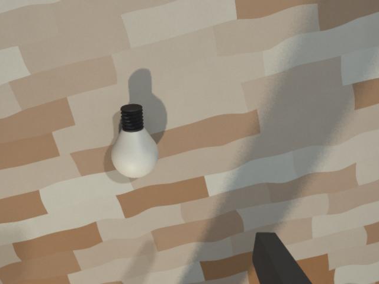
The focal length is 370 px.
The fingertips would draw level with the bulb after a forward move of 8.7 cm.
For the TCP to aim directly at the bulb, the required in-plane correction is 0.1 cm to the right and 0.6 cm up.
